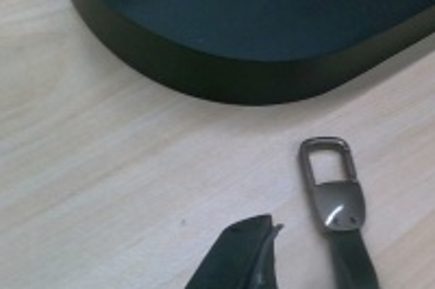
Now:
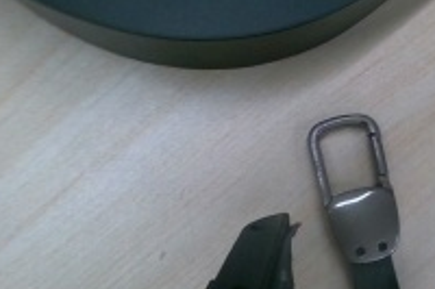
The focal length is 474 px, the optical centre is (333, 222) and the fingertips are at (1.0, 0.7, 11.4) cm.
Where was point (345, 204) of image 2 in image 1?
[325, 190]
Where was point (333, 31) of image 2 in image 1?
[319, 89]
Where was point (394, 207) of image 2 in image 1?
[362, 199]
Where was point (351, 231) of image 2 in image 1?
[330, 208]
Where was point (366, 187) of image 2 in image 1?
[341, 182]
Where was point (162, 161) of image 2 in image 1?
[189, 158]
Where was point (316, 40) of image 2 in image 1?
[306, 92]
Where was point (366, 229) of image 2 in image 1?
[341, 207]
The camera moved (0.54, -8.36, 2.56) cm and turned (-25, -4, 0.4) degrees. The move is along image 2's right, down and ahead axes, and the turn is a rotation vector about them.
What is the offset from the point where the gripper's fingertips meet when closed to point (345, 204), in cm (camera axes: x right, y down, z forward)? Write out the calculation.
In image 1: (325, 190)
Lens distortion: small
With the camera's turn undone = (325, 190) rotated by (25, 4, -0.4) degrees = (359, -40)
Shift in y = -40 - 204 = -244 px
Pixels from centre = -40 - 222 = -262 px
Depth = (focal length * move down - pixels from centre * move ahead) / shift = (474 * (-8.36) - (-262) * 2.56) / (-244) = (-3962.64 - (-670.72)) / (-244) = -3291.92 / (-244) = 13.5 cm
Right of the camera = (x - centre x) * depth / focal length = (345 - 333) * 13.5 / 474 = 0.3 cm
Down from the camera = (y - centre y) * depth / focal length = (204 - 222) * 13.5 / 474 = -0.5 cm
From the fingertips = (right, down, depth) - fingertips = (0.3, -0.5, 13.5) - (1.0, 0.7, 11.4) = (-0.7, -1.2, 2.1) cm
Between the fingers? no
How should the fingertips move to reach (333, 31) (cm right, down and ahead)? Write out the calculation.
In image 1: (319, 89)
Lens distortion: small
With the camera's turn undone = (319, 89) rotated by (25, 4, -0.4) degrees = (351, -185)
Shift in y = -185 - 31 = -216 px
Pixels from centre = -185 - 222 = -407 px
Depth = (focal length * move down - pixels from centre * move ahead) / shift = (474 * (-8.36) - (-407) * 2.56) / (-216) = (-3962.64 - (-1041.92)) / (-216) = -2920.72 / (-216) = 13.5 cm
Right of the camera = (x - centre x) * depth / focal length = (333 - 333) * 13.5 / 474 = 0.0 cm
Down from the camera = (y - centre y) * depth / focal length = (31 - 222) * 13.5 / 474 = -5.4 cm
From the fingertips = (right, down, depth) - fingertips = (0.0, -5.4, 13.5) - (1.0, 0.7, 11.4) = (-1.0, -6.1, 2.1) cm
Between the fingers? no
